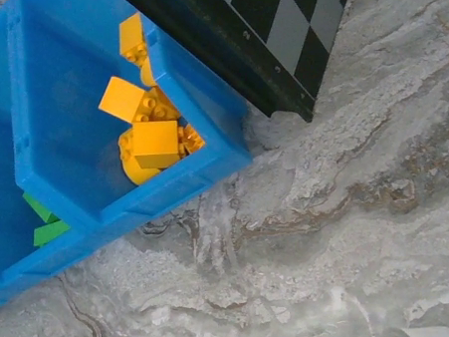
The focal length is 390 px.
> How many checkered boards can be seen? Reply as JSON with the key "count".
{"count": 1}
> How wide should I open the fingers to get around the yellow-orange bricks located at (151, 135)? No need to be exact.
Roughly 0.04 m.
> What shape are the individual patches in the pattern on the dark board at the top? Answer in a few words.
Squares
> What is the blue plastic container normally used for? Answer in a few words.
Storing and sorting small items
